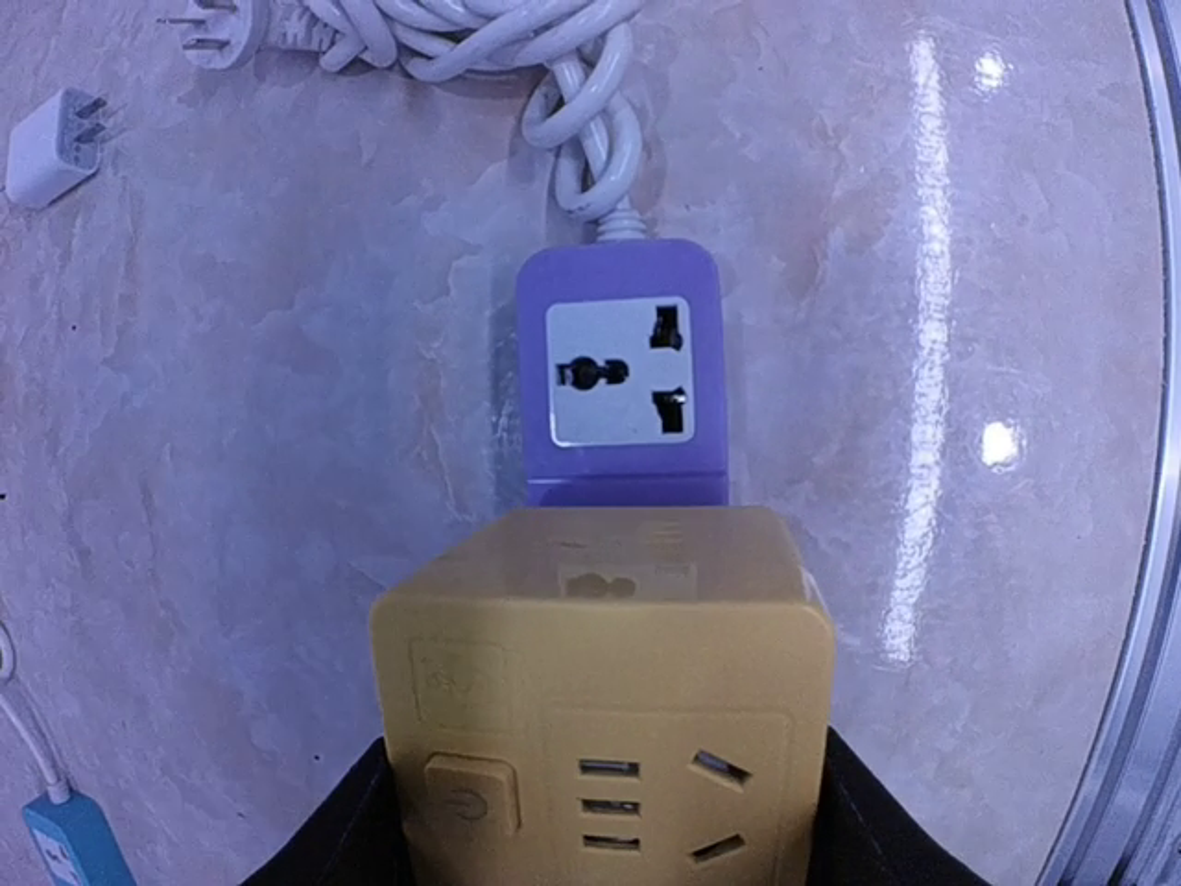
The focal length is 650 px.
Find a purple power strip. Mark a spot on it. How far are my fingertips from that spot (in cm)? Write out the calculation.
Where the fingertips would meet: at (600, 766), depth ≈ 9.4 cm
Purple power strip: at (683, 471), depth ≈ 15.1 cm
Forward = object depth - fingertip depth = 15.1 - 9.4 = 5.7 cm
Right of the fingertips ≈ 2.0 cm
Down from the fingertips ≈ -4.4 cm
Distance = sqrt(forward^2 + right^2 + down^2) = sqrt(5.7^2 + 2.0^2 + (-4.4)^2) = 7.5 cm
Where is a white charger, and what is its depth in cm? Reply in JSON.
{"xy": [71, 133], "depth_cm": 19.0}
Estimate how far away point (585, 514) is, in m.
0.129
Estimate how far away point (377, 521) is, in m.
0.197
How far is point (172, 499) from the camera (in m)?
0.212
